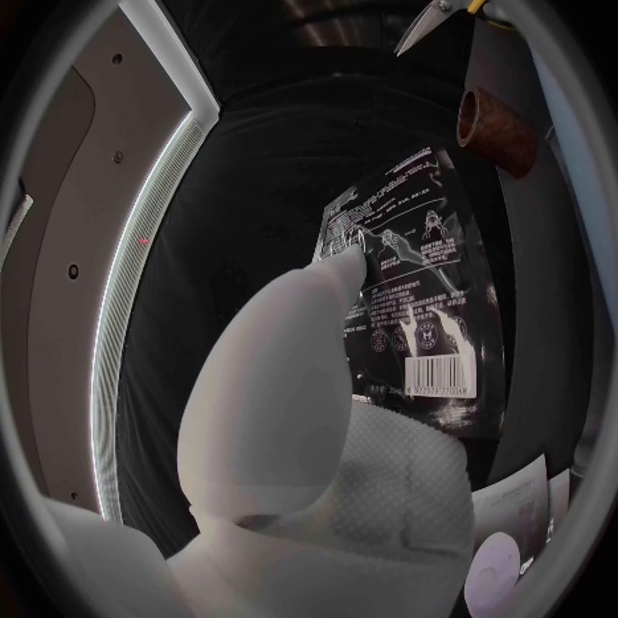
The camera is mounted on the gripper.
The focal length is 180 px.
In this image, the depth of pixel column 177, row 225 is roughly 89.6 cm.
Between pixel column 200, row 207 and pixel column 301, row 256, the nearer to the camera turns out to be pixel column 301, row 256.
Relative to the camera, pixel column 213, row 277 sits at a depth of 72.0 cm.
